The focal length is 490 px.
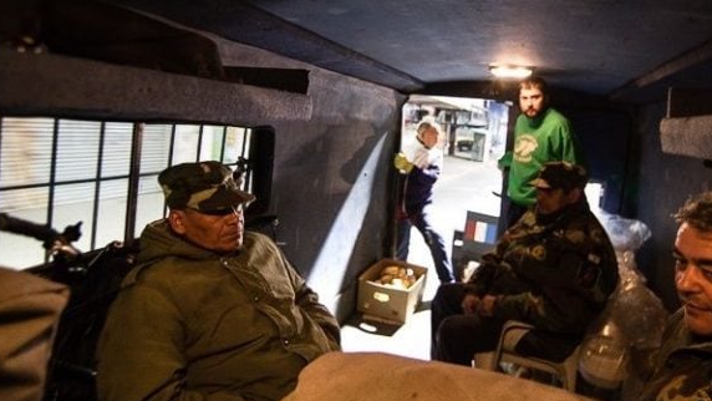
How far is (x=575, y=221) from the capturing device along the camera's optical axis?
2627 mm

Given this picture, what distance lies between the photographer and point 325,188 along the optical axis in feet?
12.9

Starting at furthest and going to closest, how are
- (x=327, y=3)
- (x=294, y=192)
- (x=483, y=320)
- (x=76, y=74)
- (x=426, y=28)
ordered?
(x=294, y=192), (x=483, y=320), (x=426, y=28), (x=327, y=3), (x=76, y=74)

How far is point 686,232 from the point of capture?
1330 millimetres

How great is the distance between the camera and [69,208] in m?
1.77

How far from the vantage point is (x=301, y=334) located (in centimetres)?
196

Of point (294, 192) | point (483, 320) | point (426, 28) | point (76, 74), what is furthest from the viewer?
point (294, 192)

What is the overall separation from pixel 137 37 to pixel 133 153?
3.17 feet

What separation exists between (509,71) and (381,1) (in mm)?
1898

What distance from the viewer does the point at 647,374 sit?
1882mm

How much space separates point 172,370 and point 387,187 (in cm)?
400

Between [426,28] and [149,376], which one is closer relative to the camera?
[149,376]

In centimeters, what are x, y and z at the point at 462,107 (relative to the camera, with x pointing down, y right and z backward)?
(-159, 183, -825)

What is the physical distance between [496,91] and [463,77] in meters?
0.58

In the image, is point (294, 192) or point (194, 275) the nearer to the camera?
point (194, 275)

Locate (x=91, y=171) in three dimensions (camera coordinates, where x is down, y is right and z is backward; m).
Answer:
(-0.11, -0.99, -1.89)

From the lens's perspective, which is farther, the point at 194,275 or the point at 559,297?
the point at 559,297

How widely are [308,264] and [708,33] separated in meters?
2.86

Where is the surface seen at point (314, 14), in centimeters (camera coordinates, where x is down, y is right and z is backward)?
(-72, -16, -189)

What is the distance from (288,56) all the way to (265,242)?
1.10 meters

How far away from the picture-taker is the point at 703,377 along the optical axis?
1.18m

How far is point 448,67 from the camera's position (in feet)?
11.9

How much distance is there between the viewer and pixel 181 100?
1.21m
